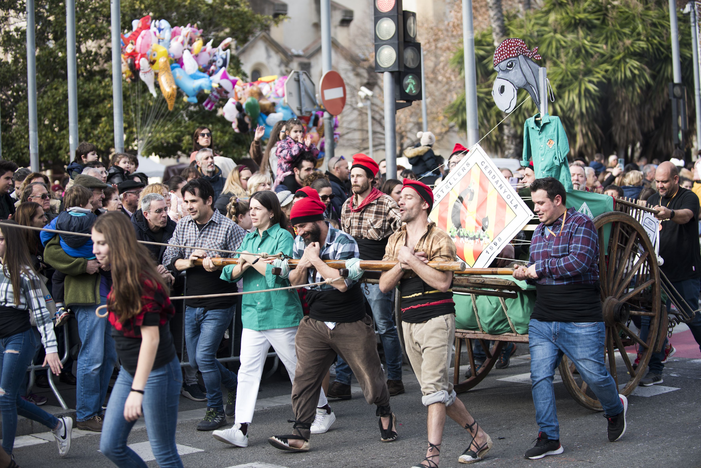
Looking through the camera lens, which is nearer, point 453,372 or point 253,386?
point 253,386

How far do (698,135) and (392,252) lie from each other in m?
20.1

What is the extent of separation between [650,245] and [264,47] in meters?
38.8

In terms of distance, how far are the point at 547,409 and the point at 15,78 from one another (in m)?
24.4

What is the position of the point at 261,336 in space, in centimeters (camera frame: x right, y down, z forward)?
(-67, 77, 562)

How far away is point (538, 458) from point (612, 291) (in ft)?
5.83

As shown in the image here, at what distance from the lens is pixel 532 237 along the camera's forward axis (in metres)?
5.38

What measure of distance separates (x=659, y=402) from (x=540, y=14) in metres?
26.1

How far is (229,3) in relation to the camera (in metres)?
29.1

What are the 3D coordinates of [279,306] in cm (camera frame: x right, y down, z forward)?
(-54, 54, 563)

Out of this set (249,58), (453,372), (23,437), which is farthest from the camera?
(249,58)

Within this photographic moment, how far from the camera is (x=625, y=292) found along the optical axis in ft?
21.4

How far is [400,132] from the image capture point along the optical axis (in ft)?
131

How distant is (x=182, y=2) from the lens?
2788 centimetres

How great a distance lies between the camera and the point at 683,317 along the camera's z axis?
6.95 m

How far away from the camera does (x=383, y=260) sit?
16.9ft

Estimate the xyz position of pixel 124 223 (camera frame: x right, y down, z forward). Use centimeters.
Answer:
(-117, -6, 387)

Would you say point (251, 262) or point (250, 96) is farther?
point (250, 96)

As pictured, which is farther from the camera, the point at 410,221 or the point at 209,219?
the point at 209,219

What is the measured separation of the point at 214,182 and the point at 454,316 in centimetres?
519

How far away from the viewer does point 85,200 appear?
239 inches

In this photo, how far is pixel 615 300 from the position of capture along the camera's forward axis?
19.8ft

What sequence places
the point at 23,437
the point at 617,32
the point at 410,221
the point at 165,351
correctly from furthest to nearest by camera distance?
the point at 617,32
the point at 23,437
the point at 410,221
the point at 165,351
